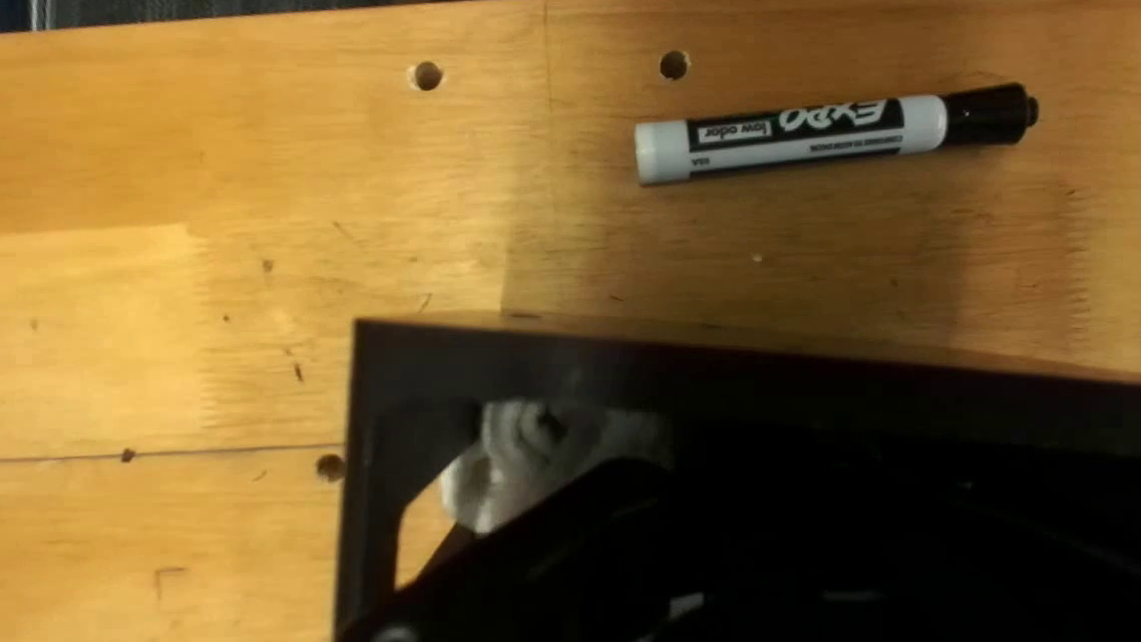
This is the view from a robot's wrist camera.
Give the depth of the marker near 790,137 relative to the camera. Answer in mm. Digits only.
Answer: 215
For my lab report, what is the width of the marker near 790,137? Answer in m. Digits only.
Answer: 0.016
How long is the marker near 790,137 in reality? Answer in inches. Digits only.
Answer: 4.7
